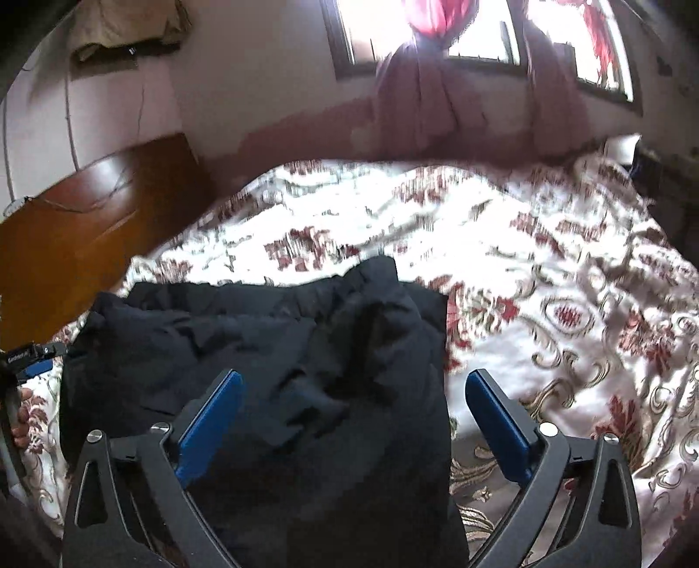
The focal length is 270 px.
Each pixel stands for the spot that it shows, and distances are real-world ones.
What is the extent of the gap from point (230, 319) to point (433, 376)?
0.178m

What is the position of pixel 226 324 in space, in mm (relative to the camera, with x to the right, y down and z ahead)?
(-111, 26, 222)

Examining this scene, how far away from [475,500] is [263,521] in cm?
14.0

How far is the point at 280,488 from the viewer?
0.131m

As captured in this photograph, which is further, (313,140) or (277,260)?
(313,140)

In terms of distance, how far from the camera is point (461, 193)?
0.509 metres

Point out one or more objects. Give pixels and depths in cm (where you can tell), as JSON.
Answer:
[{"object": "cream floral bedspread", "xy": [546, 271], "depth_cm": 30.3}, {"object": "window", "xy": [480, 30]}]

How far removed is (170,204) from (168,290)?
1275 mm

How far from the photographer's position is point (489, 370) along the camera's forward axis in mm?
219

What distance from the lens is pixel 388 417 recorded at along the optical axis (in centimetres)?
15.1

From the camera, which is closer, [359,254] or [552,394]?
[552,394]

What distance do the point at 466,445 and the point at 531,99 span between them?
1475mm

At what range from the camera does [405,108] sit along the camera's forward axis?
993 millimetres

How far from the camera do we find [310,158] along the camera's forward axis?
1.272m

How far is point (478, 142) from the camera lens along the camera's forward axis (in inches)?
40.67

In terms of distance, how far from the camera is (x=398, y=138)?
1087mm

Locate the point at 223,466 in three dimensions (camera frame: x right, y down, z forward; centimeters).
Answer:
(-8.2, 10.9, 13.3)

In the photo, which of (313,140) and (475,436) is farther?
(313,140)
